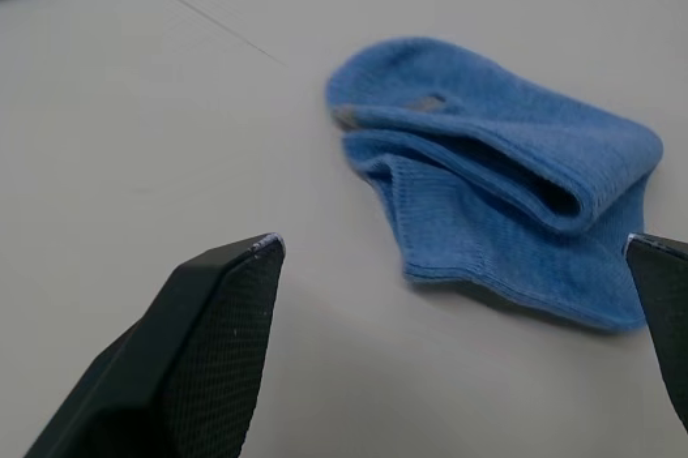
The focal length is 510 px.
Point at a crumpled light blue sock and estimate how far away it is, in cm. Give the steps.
Pixel: (499, 176)
Opposite edges: (341, 140), (642, 217)
Span in pixels = √((642 - 341)² + (217 - 140)²) = 311 px
Physical span ≈ 10.5 cm
Depth = focal length · physical span / span in pixels = 510 · 10.5 / 311 = 17.2 cm
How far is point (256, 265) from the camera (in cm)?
8.5
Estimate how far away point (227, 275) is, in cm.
7.3
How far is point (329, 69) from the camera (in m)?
0.19
